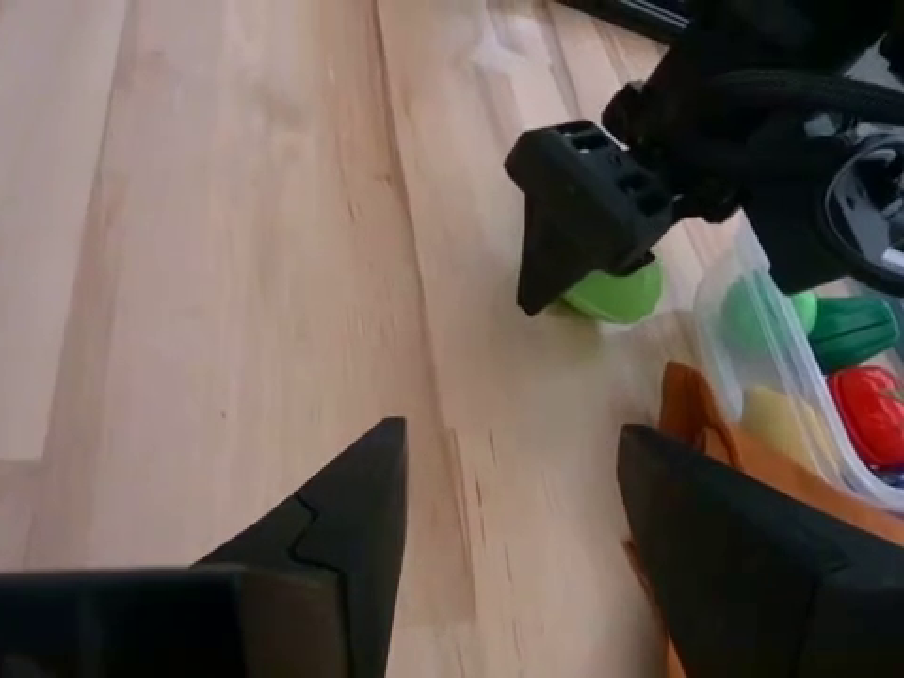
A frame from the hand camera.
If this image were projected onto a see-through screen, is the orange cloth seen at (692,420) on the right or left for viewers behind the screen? Left
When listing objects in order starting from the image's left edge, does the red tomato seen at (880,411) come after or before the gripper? After
